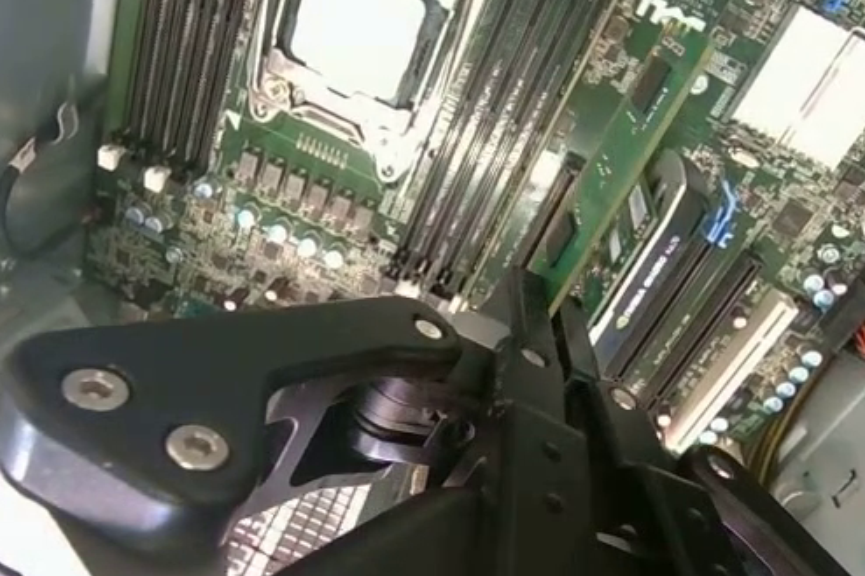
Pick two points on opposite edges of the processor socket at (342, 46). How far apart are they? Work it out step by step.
True size ≈ 7.6 cm
Endpoints: (258, 33), (455, 64)
Size in the image = √((455 - 258)² + (64 - 33)²) = 199 px
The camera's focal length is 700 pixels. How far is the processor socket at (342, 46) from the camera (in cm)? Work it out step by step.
Distance = focal length × true size / size in the image = 700 × 7.6 / 199 = 26.7 cm
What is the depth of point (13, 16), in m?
0.22
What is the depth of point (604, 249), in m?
0.25
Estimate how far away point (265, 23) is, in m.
0.26
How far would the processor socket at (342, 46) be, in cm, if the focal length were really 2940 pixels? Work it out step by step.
Distance = focal length × true size / size in the image = 2940 × 7.6 / 199 = 112.3 cm
